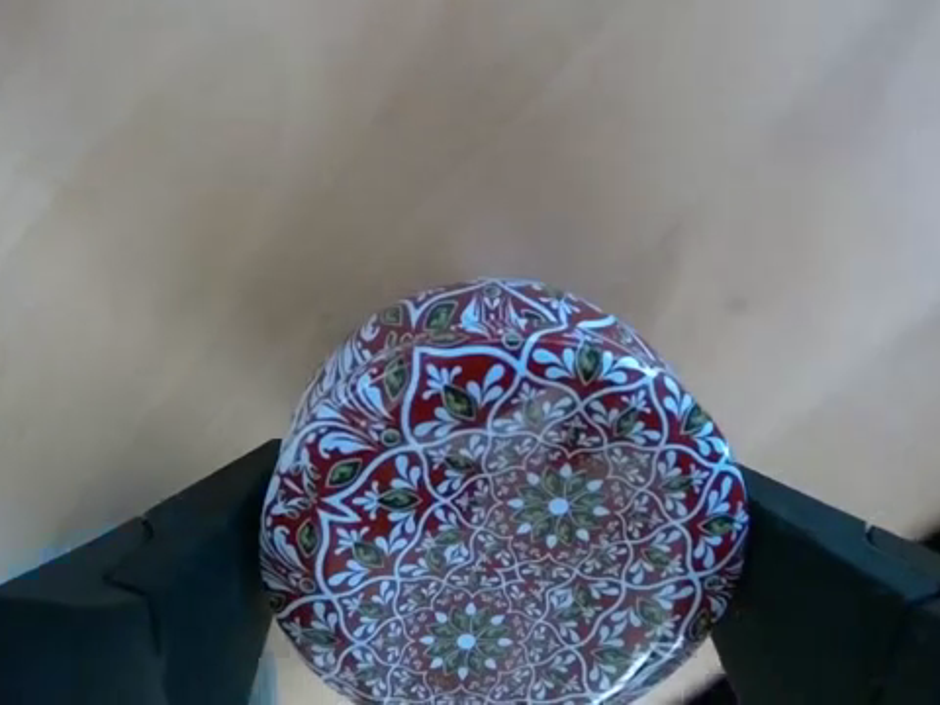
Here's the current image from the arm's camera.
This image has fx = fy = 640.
[request] How far is it from the fingertips to the pink patterned disc? Measure in centimeters. Return JSON.
[reply] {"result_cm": 3.3}
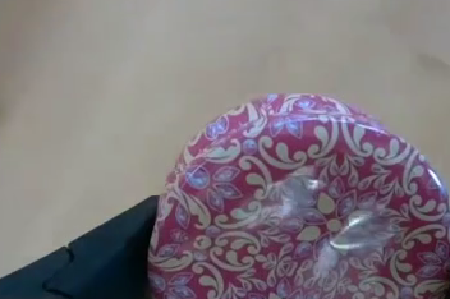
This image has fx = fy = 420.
[request] How far is it from the fingertips to the pink patterned disc? Measure in centimeters. Return JSON.
[reply] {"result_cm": 2.6}
